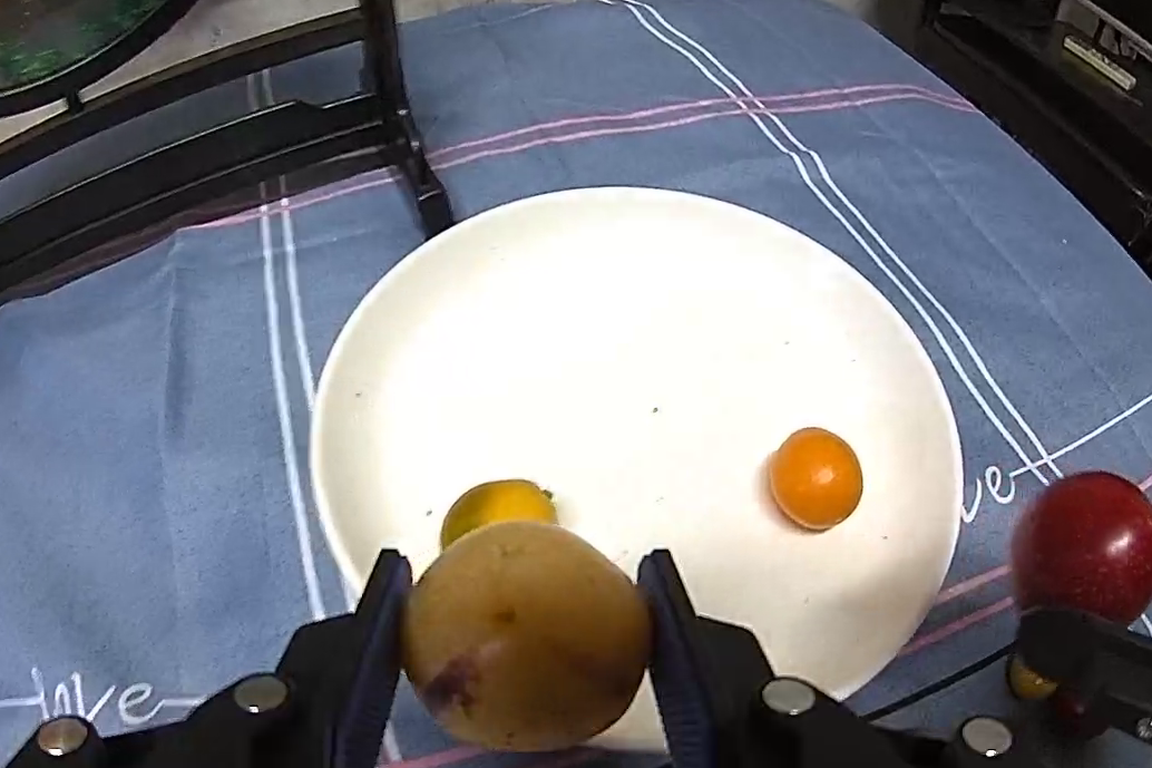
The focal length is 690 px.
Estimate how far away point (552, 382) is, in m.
0.292
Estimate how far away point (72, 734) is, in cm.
6.3
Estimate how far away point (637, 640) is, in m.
0.102
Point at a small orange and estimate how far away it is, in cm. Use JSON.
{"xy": [814, 470], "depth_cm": 23.1}
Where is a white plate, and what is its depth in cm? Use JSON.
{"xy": [623, 350], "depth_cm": 30.0}
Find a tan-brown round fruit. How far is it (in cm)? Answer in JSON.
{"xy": [524, 631], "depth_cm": 9.5}
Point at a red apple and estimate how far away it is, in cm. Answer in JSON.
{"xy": [1087, 546], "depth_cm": 10.0}
